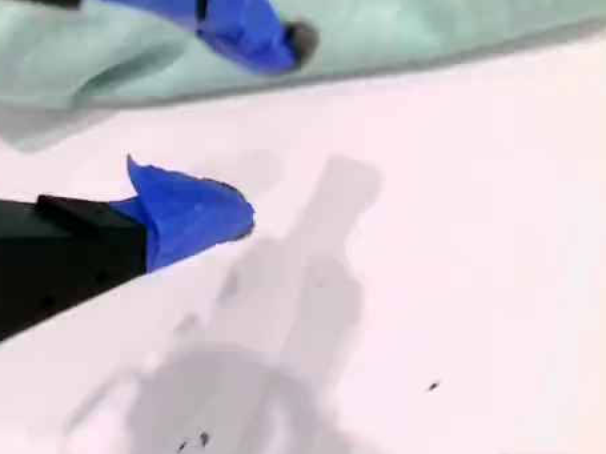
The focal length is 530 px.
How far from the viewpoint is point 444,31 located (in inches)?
7.06

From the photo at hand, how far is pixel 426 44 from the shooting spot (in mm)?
182

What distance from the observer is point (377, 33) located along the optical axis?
0.611ft

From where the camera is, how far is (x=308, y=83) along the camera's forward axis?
0.201m

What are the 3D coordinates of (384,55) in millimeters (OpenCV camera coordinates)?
(29, -61, 188)

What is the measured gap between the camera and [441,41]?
180mm

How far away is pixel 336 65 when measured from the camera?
19.6 centimetres

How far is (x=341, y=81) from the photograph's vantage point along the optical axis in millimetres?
194

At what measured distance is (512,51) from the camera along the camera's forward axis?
0.169 metres

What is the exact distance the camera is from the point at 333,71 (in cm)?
19.8
